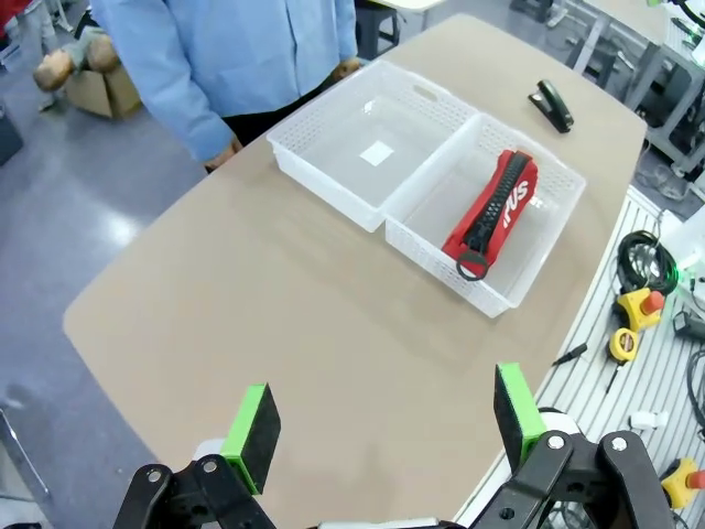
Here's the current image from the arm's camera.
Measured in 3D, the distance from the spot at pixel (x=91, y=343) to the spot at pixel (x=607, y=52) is 2951 mm.
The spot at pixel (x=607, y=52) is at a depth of 1966 mm.
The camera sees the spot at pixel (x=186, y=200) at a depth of 600 mm.
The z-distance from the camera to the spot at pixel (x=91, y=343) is 485 mm.
